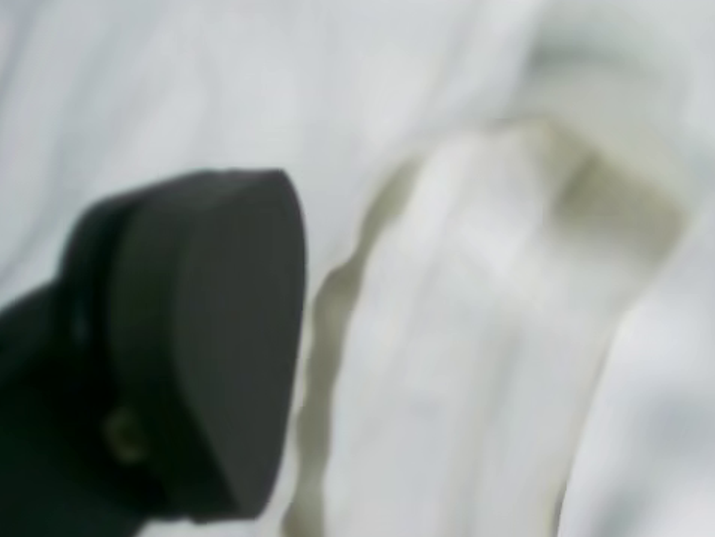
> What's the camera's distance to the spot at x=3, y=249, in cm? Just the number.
32.7
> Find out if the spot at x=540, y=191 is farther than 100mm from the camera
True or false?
true
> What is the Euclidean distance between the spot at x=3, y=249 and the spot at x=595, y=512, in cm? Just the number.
23.4
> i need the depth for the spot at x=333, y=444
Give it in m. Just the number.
0.231
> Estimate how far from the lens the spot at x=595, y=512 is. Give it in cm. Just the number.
19.0
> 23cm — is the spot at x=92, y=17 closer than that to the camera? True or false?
false
